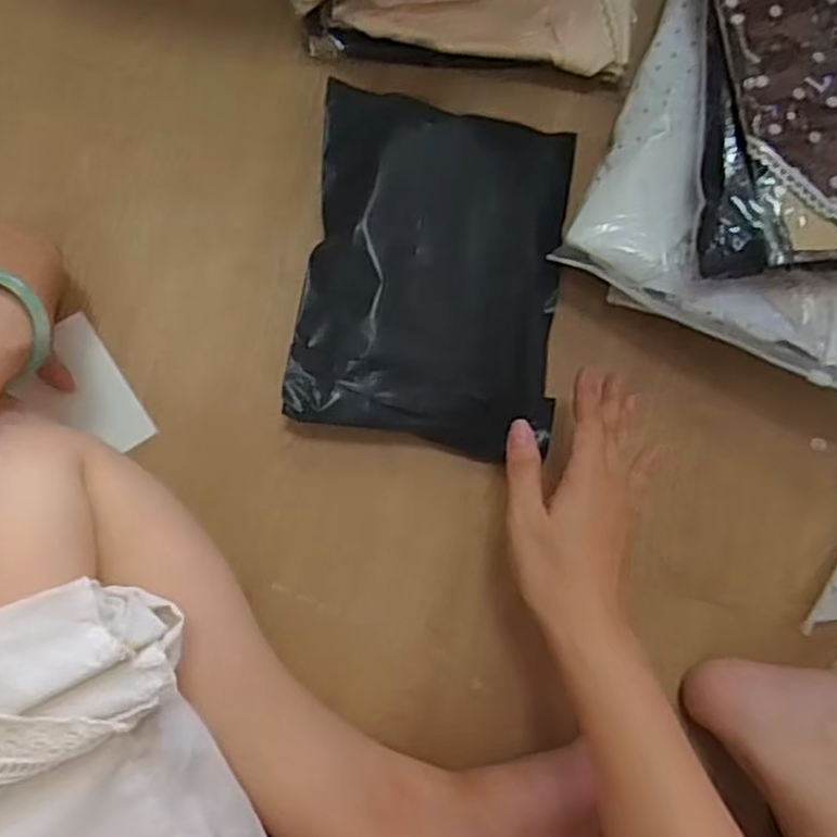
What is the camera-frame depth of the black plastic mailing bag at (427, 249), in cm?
51.4
